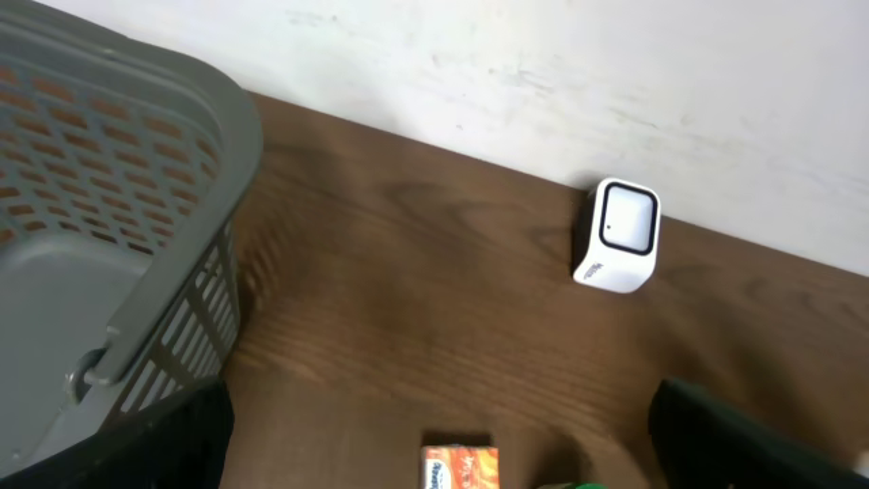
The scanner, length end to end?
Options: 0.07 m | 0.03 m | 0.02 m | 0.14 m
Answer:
0.14 m
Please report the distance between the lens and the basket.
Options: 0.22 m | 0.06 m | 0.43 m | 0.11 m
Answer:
0.43 m
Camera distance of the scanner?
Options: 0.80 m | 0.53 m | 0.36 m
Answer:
0.53 m
